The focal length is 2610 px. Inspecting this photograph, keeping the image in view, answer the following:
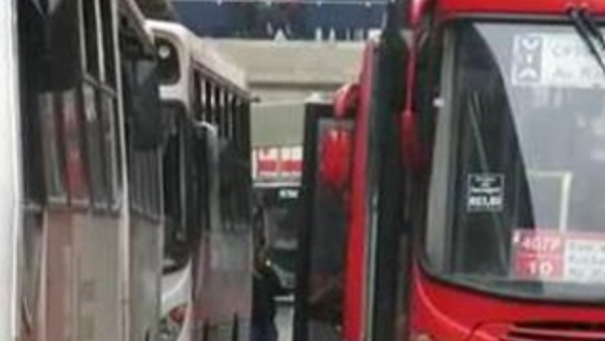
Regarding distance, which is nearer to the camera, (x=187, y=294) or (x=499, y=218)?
(x=499, y=218)

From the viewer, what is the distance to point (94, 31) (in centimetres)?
1170

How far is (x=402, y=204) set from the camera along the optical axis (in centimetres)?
1189

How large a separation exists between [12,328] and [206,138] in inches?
492

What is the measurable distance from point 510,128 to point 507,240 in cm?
49

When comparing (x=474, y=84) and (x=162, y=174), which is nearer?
(x=474, y=84)

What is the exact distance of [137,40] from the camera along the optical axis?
1502 centimetres

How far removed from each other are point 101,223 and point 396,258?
4.59 feet

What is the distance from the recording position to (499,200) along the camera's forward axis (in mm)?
11472

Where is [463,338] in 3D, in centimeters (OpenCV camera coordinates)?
(70, 73, 1141)

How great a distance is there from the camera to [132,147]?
13935mm

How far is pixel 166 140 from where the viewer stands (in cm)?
1811

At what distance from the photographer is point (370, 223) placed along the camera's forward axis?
616 inches

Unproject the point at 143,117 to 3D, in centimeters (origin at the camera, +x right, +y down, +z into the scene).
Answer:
(-85, -29, 1400)

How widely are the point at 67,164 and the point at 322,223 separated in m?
8.27

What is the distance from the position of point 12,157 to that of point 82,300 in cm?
242

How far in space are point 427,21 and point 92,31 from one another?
149 centimetres

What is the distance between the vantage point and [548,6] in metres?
11.6

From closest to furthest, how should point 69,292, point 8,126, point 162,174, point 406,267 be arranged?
point 8,126 < point 69,292 < point 406,267 < point 162,174

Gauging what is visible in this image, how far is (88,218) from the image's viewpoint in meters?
10.9

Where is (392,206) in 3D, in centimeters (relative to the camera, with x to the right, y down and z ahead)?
(41, 17, 1200)

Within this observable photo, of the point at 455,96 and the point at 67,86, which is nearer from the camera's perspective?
the point at 67,86

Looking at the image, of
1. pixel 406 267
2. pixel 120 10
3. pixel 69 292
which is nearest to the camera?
pixel 69 292
